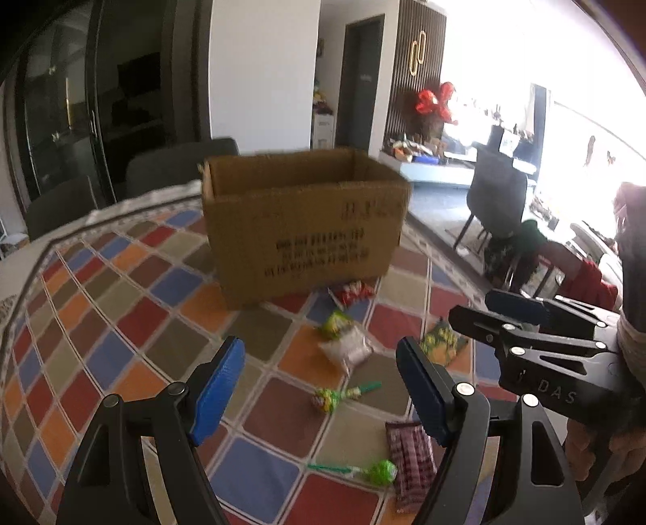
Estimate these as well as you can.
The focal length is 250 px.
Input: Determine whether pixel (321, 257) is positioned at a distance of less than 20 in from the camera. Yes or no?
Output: Yes.
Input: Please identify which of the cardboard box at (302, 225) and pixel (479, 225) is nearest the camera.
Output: The cardboard box at (302, 225).
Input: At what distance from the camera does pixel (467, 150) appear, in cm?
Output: 264.5 cm.
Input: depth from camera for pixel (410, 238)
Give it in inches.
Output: 17.6 in.
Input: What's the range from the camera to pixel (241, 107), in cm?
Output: 107.9 cm.
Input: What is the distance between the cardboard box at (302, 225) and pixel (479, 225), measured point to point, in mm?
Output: 2509 mm.
